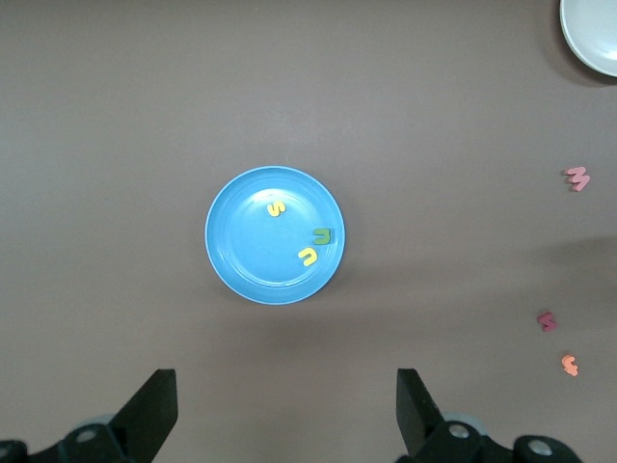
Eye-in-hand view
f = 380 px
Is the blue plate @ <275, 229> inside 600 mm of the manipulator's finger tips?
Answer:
yes
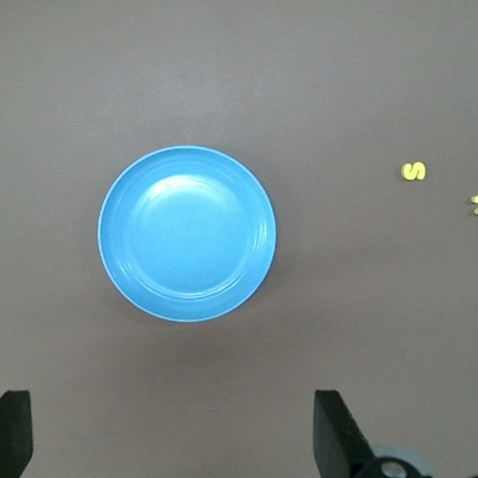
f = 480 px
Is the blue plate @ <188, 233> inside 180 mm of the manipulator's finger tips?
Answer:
no
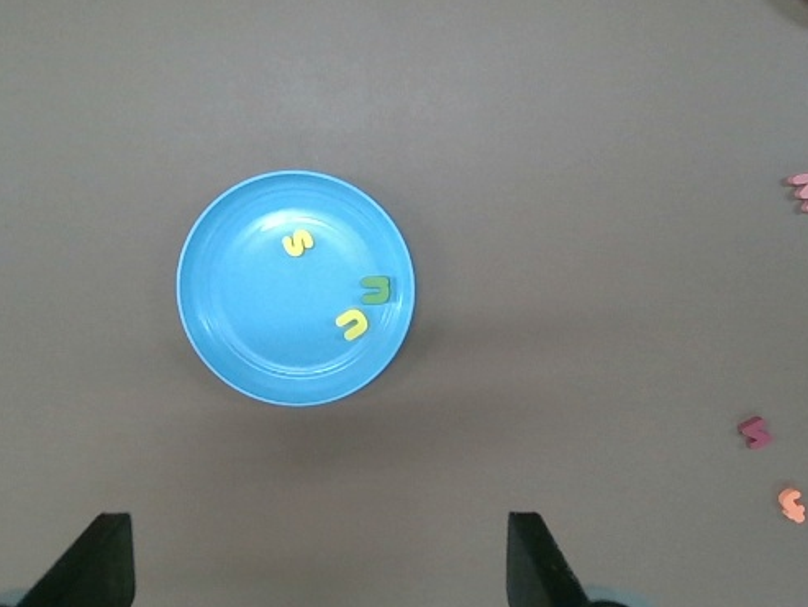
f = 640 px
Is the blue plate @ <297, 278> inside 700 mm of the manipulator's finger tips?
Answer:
yes
